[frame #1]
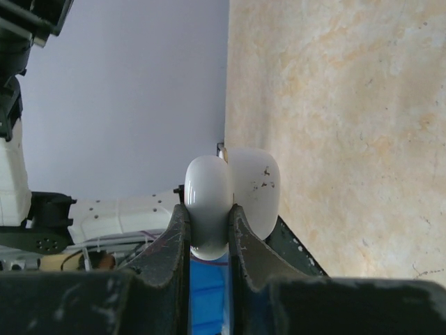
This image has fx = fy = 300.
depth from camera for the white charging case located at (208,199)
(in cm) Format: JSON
{"estimate_cm": 13.0}
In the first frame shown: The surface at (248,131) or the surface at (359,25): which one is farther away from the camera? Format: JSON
{"estimate": "surface at (248,131)"}
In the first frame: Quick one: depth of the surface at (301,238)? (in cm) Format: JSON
{"estimate_cm": 43.1}
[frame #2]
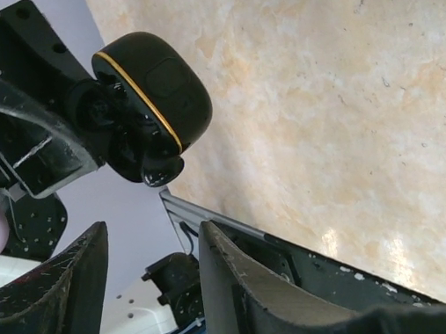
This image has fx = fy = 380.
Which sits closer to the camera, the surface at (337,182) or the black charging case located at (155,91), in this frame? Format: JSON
{"estimate": "black charging case located at (155,91)"}
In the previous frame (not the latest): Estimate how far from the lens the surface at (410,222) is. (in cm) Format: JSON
{"estimate_cm": 24.6}
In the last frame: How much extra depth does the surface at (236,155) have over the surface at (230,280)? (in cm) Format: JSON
{"estimate_cm": 38.0}
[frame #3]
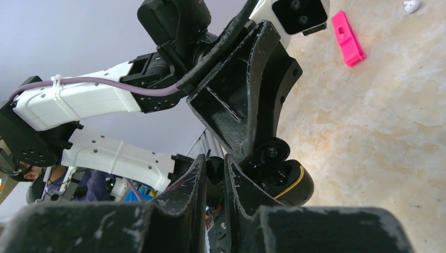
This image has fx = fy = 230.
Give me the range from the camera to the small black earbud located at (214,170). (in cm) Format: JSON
{"estimate_cm": 14.5}
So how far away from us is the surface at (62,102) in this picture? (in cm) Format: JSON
{"estimate_cm": 31.5}
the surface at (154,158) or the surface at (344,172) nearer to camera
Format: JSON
{"estimate": "surface at (344,172)"}
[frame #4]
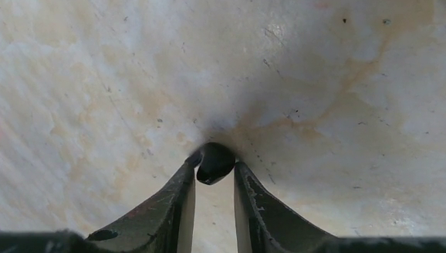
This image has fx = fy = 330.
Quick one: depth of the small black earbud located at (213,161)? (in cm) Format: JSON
{"estimate_cm": 14.4}
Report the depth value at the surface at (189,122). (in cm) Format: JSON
{"estimate_cm": 15.1}
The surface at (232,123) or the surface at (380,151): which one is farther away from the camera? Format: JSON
{"estimate": "surface at (232,123)"}
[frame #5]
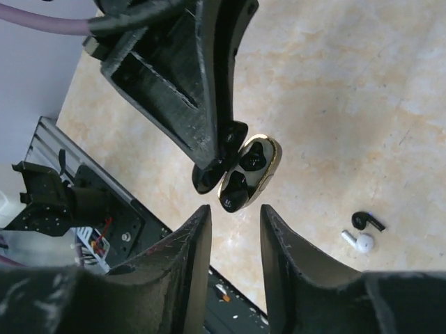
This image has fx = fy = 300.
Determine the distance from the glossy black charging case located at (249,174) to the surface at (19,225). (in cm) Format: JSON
{"estimate_cm": 34.9}
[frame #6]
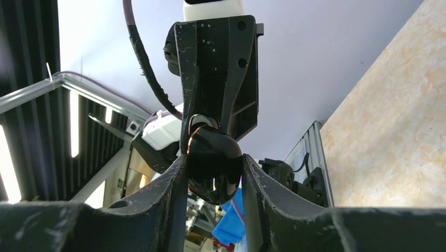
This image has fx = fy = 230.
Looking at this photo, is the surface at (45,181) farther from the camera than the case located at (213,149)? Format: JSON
{"estimate": true}
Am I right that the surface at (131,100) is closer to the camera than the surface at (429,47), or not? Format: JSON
{"estimate": false}
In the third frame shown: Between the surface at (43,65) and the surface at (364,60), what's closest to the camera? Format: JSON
{"estimate": "surface at (364,60)"}
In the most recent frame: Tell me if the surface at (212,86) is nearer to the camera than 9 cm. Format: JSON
{"estimate": false}
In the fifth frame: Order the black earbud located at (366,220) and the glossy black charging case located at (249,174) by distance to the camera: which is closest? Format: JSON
{"estimate": "glossy black charging case"}
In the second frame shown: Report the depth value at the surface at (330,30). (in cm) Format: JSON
{"estimate_cm": 27.8}
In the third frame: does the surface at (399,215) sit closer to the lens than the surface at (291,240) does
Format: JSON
{"estimate": false}
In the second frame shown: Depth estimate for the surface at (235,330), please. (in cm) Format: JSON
{"estimate_cm": 7.2}
